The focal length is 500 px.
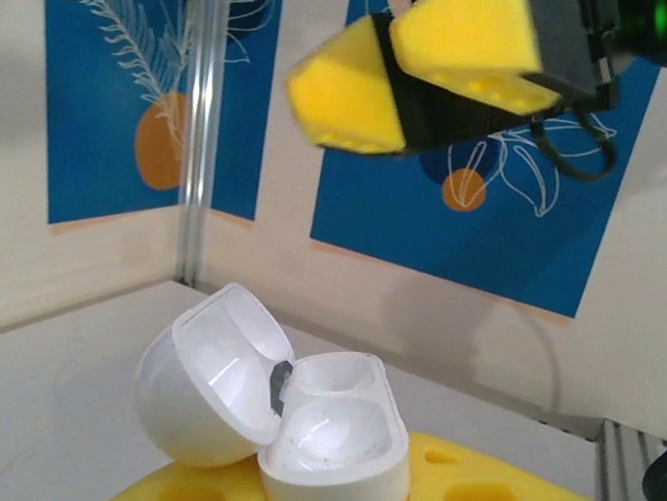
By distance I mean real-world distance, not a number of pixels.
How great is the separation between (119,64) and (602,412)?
0.839 meters

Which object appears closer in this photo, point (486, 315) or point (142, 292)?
point (486, 315)

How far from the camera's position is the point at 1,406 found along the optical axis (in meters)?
0.501

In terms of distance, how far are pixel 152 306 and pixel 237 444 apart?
772 millimetres

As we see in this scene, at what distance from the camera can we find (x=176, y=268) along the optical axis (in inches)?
37.11

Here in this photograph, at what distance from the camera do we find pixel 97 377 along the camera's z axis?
576mm

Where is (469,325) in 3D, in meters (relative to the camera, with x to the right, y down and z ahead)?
(0.204, 0.113, 0.743)

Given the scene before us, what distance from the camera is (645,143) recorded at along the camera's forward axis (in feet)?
1.994

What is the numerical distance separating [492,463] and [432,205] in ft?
2.245

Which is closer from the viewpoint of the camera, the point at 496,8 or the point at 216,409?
the point at 216,409

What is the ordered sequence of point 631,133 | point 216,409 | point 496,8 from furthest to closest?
point 631,133 → point 496,8 → point 216,409

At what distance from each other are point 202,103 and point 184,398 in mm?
873

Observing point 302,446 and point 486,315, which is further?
point 486,315

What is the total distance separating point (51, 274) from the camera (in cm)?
70.5

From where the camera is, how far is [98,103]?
708 mm

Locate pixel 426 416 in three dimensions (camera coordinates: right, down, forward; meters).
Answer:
(0.116, 0.206, 0.612)

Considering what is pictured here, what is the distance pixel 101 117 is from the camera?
0.718 metres

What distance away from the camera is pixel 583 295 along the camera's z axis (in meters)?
0.666

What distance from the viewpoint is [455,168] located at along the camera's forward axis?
716mm

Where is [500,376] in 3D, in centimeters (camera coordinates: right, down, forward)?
(24.9, 18.8, 73.6)

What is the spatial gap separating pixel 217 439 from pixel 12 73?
26.98 inches

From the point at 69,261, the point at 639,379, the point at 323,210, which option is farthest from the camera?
the point at 323,210

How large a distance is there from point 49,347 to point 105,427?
185 mm
